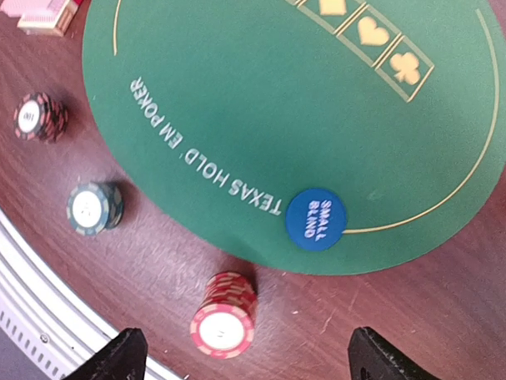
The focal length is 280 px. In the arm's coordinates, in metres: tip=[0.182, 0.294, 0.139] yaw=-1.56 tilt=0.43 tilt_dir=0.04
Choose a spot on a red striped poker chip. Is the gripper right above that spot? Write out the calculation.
Red striped poker chip: pixel (221, 328)
Going straight down, the gripper lands at: (249, 267)
Offset right in the image ≈ -0.018 m
Offset up in the image ≈ -0.025 m
Image right, in the arm's axes = (cos(yaw), sin(yaw)) = (cos(-1.56), sin(-1.56)) = (0.011, -1.000)
Image up, in the arm's axes = (-sin(yaw), cos(yaw)) = (1.000, 0.011)
Move = offset right × image right + offset up × image up = -0.018 × (0.011, -1.000) + (-0.025) × (1.000, 0.011) = (-0.025, 0.018) m
Target = tip + move = (0.182, 0.294) + (-0.025, 0.018) = (0.157, 0.312) m
Distance to move = √((-0.025)² + 0.018²) = 0.031 m
Lined up (within 0.02 m)? 0.031 ≥ 0.02, so no
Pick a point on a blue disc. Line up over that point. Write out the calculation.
Blue disc: pixel (316, 215)
Going straight down, the gripper lands at: (249, 267)
Offset right in the image ≈ 0.052 m
Offset up in the image ≈ 0.041 m
Image right, in the arm's axes = (cos(yaw), sin(yaw)) = (cos(-1.56), sin(-1.56)) = (0.011, -1.000)
Image up, in the arm's axes = (-sin(yaw), cos(yaw)) = (1.000, 0.011)
Move = offset right × image right + offset up × image up = 0.052 × (0.011, -1.000) + 0.041 × (1.000, 0.011) = (0.042, -0.052) m
Target = tip + move = (0.182, 0.294) + (0.042, -0.052) = (0.224, 0.242) m
Distance to move = √(0.042² + (-0.052)²) = 0.067 m
Already lined up (within 0.02 m)? 0.067 ≥ 0.02, so no
